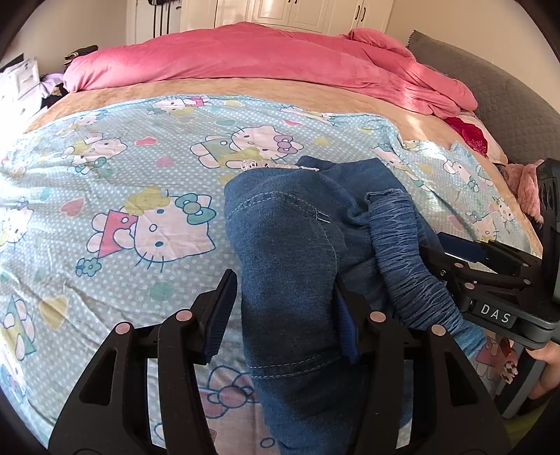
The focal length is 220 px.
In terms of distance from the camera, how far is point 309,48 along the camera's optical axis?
493mm

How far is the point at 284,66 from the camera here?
0.480 m

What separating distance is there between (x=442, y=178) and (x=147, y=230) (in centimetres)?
44.1

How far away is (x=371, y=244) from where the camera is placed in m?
0.126

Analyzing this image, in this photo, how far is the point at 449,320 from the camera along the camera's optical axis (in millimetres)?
89

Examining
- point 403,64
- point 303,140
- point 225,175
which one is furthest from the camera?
point 403,64

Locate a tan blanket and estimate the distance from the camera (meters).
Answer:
(245, 88), 0.398 meters

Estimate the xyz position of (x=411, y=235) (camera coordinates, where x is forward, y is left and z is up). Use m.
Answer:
(0.117, -0.082, -0.008)

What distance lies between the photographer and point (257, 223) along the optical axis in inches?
4.60

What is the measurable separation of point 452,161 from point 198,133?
1.650 feet

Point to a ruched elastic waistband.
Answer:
[403, 252]

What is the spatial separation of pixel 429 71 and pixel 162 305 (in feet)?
4.015

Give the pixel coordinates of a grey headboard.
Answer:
(508, 95)

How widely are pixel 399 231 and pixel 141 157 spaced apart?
0.266 m

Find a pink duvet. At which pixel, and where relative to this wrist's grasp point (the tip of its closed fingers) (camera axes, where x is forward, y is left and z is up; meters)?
(263, 56), offset (0.324, 0.044, 0.485)

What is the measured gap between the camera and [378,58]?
0.690 metres

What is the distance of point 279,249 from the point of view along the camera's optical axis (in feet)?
0.348

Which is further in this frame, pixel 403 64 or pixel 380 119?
pixel 403 64

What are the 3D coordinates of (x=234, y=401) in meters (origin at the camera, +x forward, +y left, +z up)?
(0.090, 0.026, -0.102)

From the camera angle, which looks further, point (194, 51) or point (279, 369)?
point (194, 51)

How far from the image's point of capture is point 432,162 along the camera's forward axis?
1.078 feet

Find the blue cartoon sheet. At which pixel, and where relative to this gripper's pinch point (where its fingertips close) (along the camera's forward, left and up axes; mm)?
[123, 210], offset (30, 144, 46)
